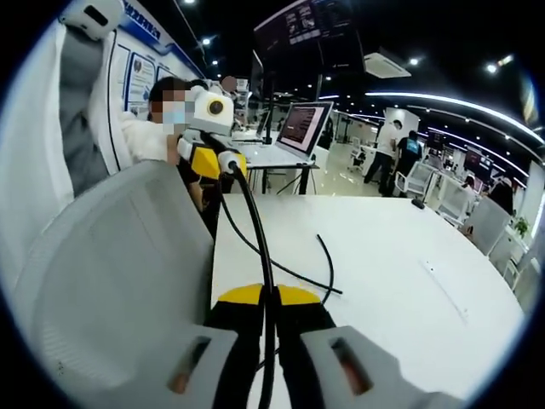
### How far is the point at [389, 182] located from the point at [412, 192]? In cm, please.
66 cm.

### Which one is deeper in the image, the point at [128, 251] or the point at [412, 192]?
The point at [412, 192].

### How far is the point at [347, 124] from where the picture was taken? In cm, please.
470 cm.

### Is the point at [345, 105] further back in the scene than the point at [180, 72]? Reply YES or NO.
YES.

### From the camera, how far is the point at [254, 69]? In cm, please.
111 cm.

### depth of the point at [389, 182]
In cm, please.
282 cm.

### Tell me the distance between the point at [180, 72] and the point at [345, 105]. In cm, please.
457 cm.

